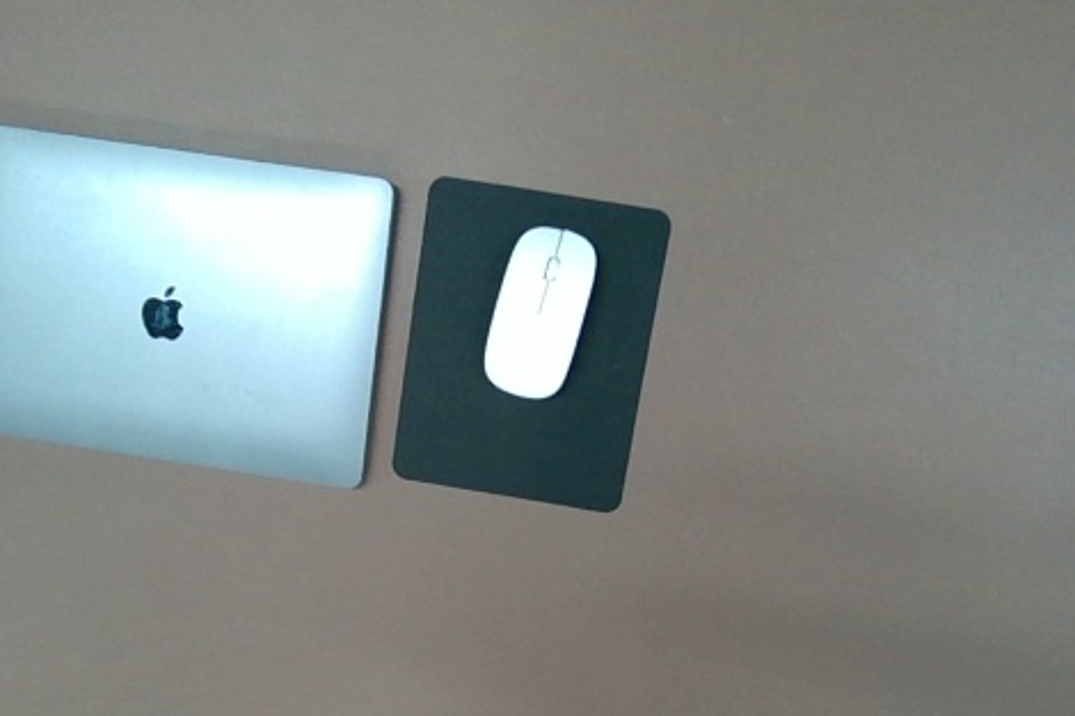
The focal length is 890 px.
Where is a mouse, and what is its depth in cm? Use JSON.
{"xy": [545, 293], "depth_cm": 58.5}
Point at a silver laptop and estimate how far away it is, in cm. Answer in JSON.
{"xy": [168, 305], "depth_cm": 61.0}
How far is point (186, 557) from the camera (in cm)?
65.0
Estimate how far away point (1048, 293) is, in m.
0.587
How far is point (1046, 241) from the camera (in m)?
0.580
